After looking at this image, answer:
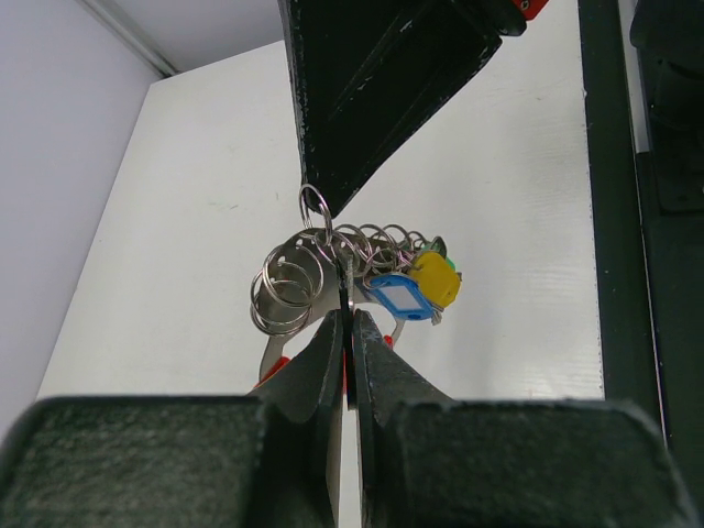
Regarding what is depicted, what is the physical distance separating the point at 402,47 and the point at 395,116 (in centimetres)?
2.1

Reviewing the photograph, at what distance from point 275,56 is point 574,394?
1.944ft

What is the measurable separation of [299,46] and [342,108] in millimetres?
22

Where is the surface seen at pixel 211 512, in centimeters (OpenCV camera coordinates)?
(-1.0, 1.7, 2.9)

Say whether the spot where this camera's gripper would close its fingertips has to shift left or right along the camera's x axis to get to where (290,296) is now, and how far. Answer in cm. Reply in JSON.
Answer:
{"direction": "left", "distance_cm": 2.2}

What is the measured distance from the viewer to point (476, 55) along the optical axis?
13.2cm

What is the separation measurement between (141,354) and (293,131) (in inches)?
13.54

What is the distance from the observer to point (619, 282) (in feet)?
1.132

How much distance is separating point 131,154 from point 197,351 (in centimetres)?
40.4

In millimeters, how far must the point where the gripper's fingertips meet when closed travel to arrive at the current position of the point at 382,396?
73

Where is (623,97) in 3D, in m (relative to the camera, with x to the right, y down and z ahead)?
(0.248, -0.160, 0.394)

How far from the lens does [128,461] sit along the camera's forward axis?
0.103 ft

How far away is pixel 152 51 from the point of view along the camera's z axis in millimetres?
759

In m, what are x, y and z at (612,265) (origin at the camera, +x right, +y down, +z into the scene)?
(0.211, -0.004, 0.351)

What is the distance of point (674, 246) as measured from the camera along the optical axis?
0.330 m

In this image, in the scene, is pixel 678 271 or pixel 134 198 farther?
pixel 134 198

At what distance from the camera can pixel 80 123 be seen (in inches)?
26.08

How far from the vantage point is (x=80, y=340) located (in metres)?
0.598

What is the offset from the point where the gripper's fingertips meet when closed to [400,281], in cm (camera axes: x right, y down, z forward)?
(2.2, -1.3, 3.8)

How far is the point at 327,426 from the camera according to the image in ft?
0.226

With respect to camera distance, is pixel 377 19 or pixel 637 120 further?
pixel 637 120

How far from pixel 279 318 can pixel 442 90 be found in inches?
3.87

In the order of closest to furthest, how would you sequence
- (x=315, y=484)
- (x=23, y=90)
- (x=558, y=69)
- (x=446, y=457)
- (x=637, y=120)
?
(x=446, y=457)
(x=315, y=484)
(x=637, y=120)
(x=558, y=69)
(x=23, y=90)

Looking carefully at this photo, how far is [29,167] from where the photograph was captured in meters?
0.597

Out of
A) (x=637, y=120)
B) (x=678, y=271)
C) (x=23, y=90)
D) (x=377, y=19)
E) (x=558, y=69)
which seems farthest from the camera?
(x=23, y=90)

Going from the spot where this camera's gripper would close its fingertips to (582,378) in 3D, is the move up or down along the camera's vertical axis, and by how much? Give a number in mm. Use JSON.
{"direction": "down", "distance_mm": 66}

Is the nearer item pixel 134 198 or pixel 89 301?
pixel 89 301
